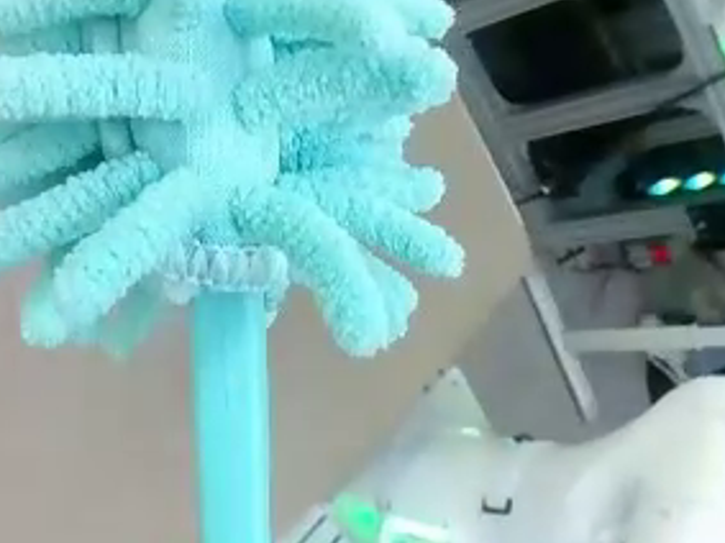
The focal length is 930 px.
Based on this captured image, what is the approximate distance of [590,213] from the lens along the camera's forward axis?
6.973ft

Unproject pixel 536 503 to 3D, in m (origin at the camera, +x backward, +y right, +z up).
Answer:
(-0.837, 0.165, -0.211)

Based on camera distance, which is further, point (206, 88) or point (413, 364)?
point (413, 364)

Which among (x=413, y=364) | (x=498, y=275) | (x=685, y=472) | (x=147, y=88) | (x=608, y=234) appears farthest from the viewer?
(x=608, y=234)

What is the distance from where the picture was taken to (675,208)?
1.907 meters

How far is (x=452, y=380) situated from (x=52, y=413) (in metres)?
0.543

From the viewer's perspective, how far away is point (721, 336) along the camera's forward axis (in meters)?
2.046

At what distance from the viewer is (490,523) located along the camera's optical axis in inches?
34.17

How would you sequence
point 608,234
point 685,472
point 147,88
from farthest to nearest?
point 608,234 → point 685,472 → point 147,88

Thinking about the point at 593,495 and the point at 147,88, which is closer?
the point at 147,88

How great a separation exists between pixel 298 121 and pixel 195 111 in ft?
0.045

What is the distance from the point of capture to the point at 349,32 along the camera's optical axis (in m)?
0.108

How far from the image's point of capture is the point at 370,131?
119mm

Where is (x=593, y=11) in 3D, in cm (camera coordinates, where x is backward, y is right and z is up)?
(-240.0, 62.6, 70.3)

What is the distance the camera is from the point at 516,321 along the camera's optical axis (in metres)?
2.338

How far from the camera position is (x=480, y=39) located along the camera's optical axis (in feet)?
6.933

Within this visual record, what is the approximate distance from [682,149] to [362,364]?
1867mm

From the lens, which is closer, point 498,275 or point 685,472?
point 685,472

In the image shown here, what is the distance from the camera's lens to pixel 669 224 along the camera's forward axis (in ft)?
6.365

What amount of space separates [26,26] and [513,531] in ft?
2.691

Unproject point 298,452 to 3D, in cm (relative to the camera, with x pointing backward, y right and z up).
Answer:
(-73.8, -5.1, -14.5)

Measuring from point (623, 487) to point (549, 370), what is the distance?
1.650m
